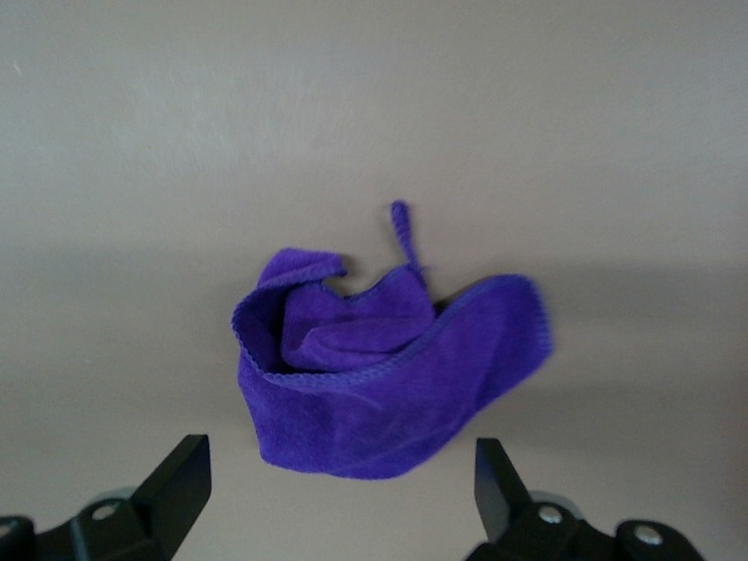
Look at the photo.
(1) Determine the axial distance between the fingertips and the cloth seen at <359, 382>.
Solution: 4.2cm
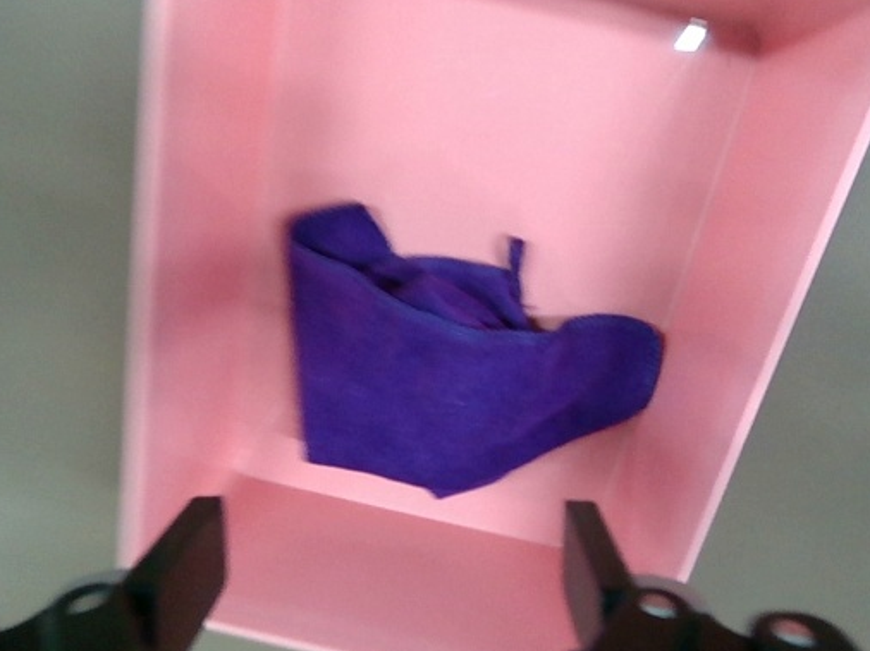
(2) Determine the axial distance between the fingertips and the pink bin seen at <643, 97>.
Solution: 16.0cm
